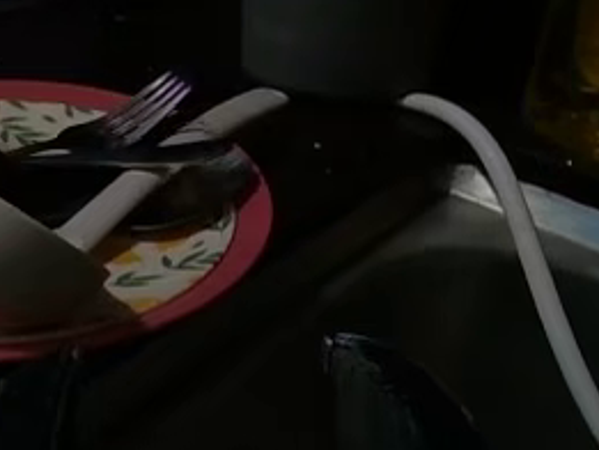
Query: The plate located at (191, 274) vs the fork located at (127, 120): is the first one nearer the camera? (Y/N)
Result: Y
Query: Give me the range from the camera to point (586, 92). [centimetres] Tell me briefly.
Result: Roughly 49.8 cm from the viewpoint.
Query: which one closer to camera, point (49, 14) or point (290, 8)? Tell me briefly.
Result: Point (290, 8) is nearer.
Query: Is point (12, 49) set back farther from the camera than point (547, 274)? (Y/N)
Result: Y
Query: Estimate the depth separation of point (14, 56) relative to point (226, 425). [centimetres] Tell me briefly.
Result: 14.7 cm farther.
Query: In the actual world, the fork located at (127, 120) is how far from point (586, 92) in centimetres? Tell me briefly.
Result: Around 24.0 cm, point to point.
